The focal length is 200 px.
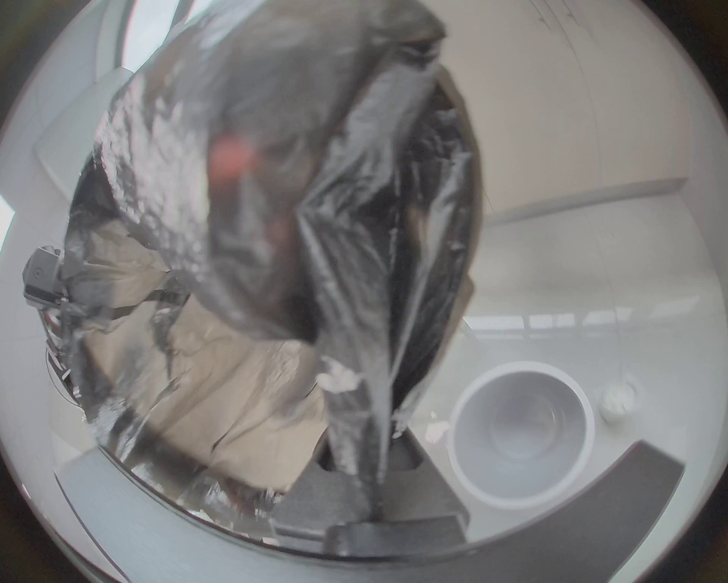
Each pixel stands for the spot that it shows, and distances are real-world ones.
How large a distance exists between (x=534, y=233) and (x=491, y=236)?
16.4 cm

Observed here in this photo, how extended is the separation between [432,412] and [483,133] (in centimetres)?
79.6

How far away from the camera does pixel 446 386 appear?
0.54 m

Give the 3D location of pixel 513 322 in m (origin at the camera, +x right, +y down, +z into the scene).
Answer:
(0.438, 0.087, 0.489)

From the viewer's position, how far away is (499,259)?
609 millimetres

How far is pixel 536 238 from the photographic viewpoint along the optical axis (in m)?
0.53

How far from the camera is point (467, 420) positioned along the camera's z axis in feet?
0.98

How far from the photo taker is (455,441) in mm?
266

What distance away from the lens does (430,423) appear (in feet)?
1.67

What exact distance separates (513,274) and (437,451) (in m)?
0.59

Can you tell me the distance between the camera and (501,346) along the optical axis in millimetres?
483

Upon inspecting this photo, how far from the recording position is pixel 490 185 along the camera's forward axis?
19.49 inches

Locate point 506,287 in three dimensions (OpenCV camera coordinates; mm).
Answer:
(461, -17, 548)

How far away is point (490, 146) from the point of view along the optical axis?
0.39 metres

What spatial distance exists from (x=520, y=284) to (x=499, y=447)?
0.47 metres

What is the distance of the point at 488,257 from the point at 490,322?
0.825ft

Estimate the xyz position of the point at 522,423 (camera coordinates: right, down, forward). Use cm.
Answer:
(37.0, 30.5, 32.6)

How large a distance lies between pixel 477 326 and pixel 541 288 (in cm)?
22.9
